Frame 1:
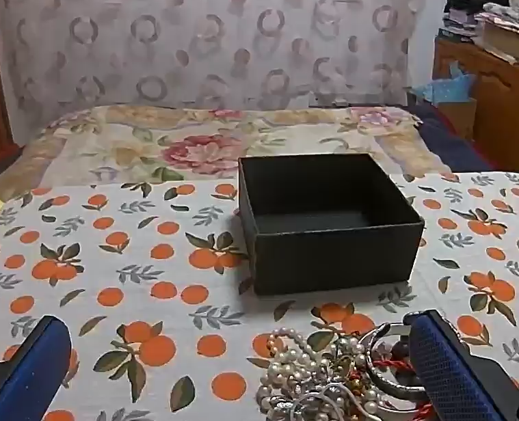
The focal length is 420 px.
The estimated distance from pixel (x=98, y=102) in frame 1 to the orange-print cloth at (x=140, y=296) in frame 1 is 2.0 metres.
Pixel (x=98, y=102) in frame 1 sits 2.1 metres from the camera.
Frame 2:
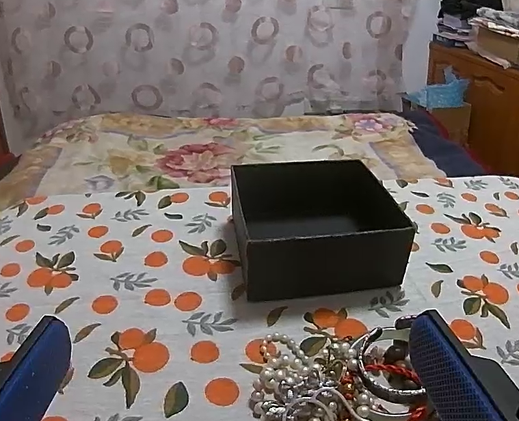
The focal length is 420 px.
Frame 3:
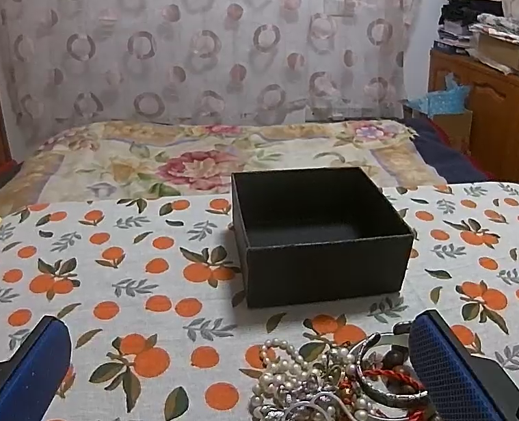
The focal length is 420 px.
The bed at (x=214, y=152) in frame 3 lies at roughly 1.4 metres from the camera.
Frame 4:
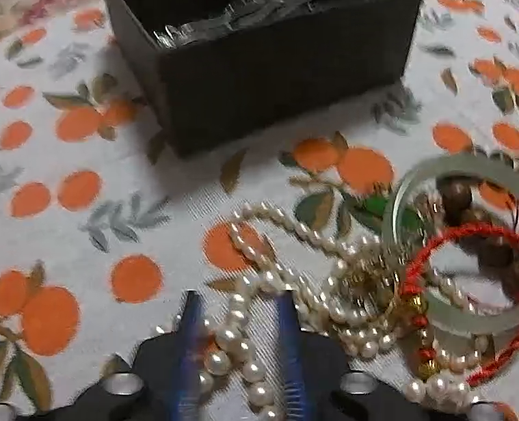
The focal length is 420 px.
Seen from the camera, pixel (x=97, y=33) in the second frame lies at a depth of 1.9 metres.
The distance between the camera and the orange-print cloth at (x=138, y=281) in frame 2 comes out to 0.3 metres.
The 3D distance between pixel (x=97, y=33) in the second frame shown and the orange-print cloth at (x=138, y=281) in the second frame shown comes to 2.0 metres.
